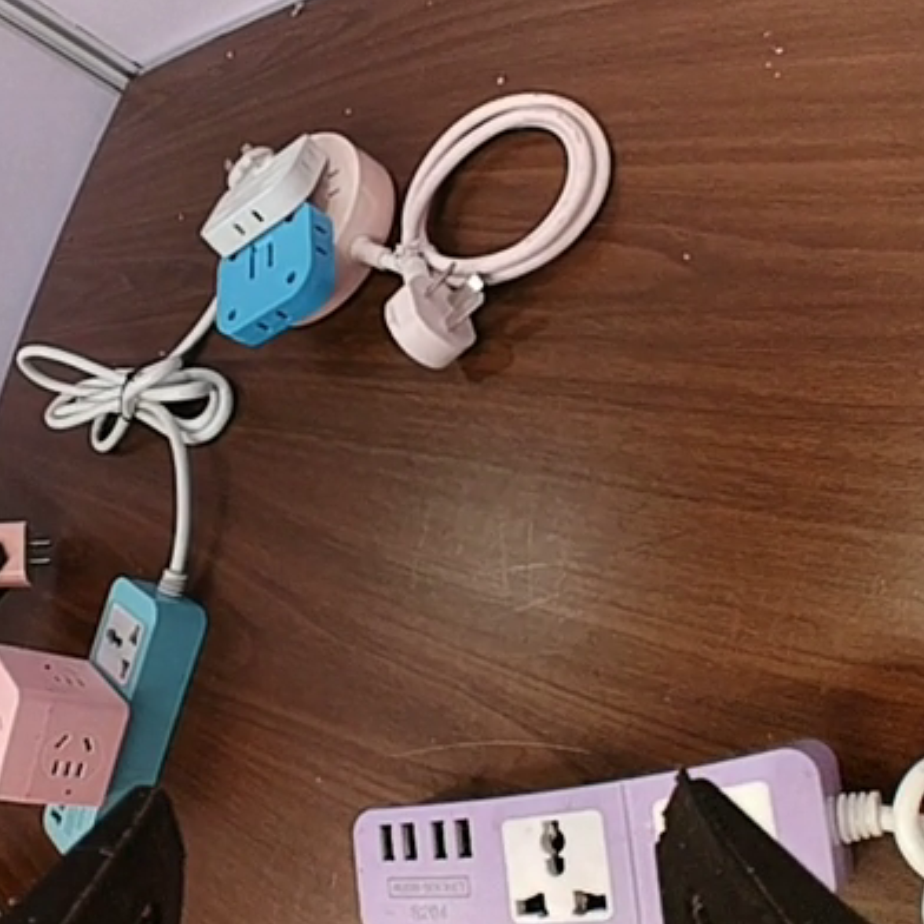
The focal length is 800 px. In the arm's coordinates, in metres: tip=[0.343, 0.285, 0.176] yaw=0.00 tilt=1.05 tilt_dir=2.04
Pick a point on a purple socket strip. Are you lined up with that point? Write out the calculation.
Purple socket strip: pixel (550, 868)
Going straight down, the gripper lands at: (760, 778)
Gap right in the image ~ -0.058 m
Gap up in the image ~ -0.021 m
Image right, in the arm's axes = (cos(yaw), sin(yaw)) = (cos(0.00), sin(0.00)) = (1.000, 0.000)
Image up, in the arm's axes = (-sin(yaw), cos(yaw)) = (0.000, 1.000)
Move = gap right * image right + gap up * image up = -0.058 * (1.000, 0.000) + (-0.021) * (0.000, 1.000) = (-0.058, -0.021) m
Target = tip + move = (0.343, 0.285) + (-0.058, -0.021) = (0.285, 0.264) m
Length of the move = sqrt((-0.058)**2 + (-0.021)**2) = 0.062 m
Lined up (within 0.02 m)? 0.062 >= 0.02, so no
